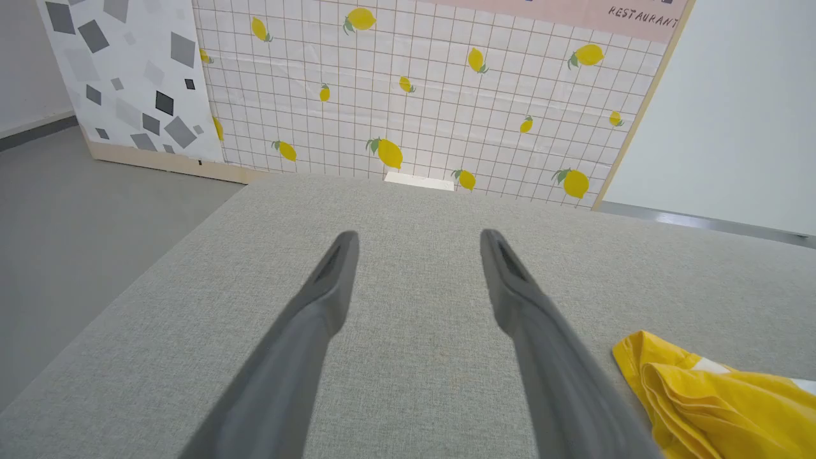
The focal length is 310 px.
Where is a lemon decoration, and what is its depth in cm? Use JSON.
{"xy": [380, 145], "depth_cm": 96.3}
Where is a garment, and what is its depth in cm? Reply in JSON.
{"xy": [727, 413], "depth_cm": 18.1}
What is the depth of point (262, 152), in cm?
102.2
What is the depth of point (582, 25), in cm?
74.1
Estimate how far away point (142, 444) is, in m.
0.180
